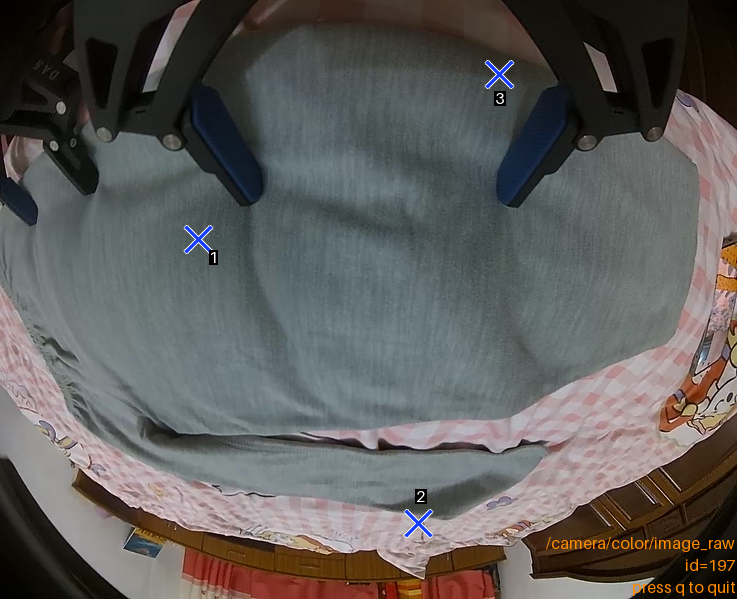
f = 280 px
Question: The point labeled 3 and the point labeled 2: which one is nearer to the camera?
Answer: The point labeled 3.

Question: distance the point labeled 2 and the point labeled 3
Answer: 20.1 inches.

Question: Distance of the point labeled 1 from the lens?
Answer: 3.5 inches.

